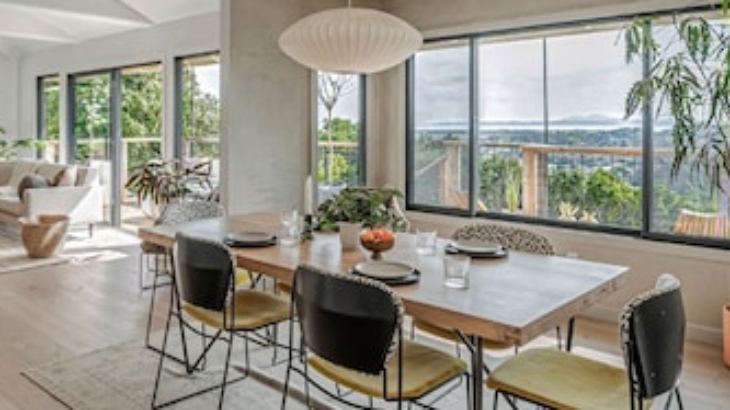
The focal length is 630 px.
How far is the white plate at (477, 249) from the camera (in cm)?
277.3
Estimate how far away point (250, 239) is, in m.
3.010
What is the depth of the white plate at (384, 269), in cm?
242.0
